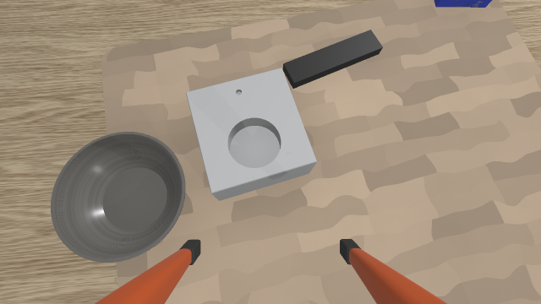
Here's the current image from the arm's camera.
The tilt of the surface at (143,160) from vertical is 49 deg.
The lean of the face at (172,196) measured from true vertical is 47 deg.
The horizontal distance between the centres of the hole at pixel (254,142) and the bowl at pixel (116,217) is 0.099 meters.
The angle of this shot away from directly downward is 18 deg.
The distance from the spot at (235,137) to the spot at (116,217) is 0.109 meters.
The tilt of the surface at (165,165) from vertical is 43 deg.
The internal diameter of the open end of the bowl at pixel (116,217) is 0.086 meters.
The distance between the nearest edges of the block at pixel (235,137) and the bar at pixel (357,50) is 0.012 meters.
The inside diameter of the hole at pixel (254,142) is 0.038 meters.
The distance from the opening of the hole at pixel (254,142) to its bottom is 0.015 meters.
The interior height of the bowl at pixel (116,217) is 0.026 meters.
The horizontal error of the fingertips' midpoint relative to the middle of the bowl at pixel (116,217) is 0.109 meters.
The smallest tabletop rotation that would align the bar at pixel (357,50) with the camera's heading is 61 deg.
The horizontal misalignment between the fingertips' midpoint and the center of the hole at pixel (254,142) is 0.070 meters.
